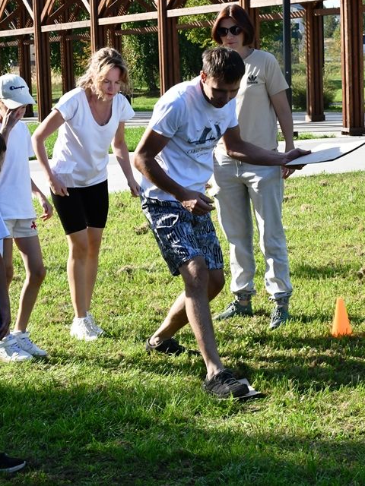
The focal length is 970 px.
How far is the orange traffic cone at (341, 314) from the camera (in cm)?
591.4
